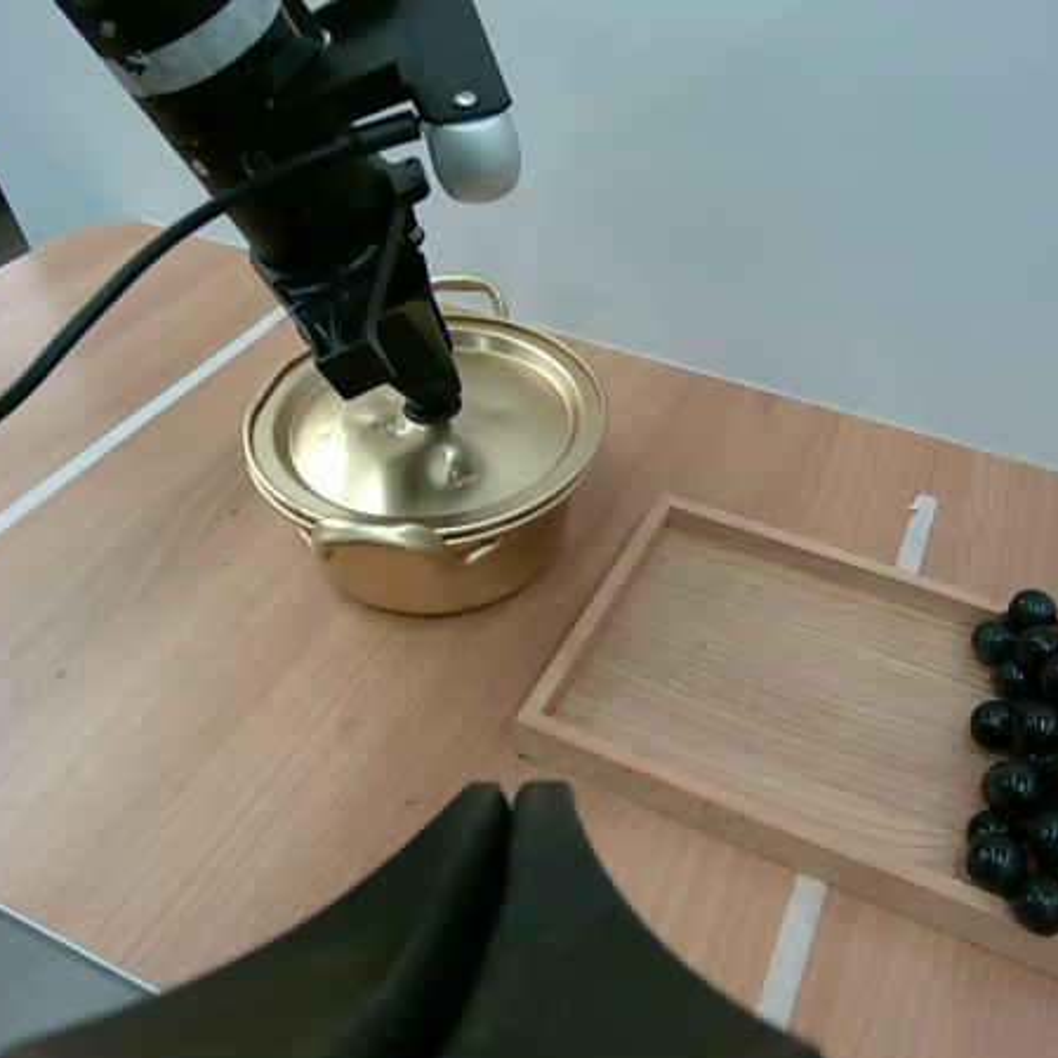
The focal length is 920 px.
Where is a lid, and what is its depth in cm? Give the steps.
Pixel: (333, 458)
Endpoints: (258, 481), (599, 386)
Span in the image = √((599 − 258)² + (481 − 386)²) = 354 px
Real span ≈ 16.5 cm
Depth = focal length × real span ÷ span in the image = 920 × 16.5 ÷ 354 = 42.9 cm
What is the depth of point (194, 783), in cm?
37.7
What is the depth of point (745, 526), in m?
0.462
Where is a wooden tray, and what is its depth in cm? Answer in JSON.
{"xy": [766, 684], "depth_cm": 41.3}
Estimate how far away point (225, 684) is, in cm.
41.2
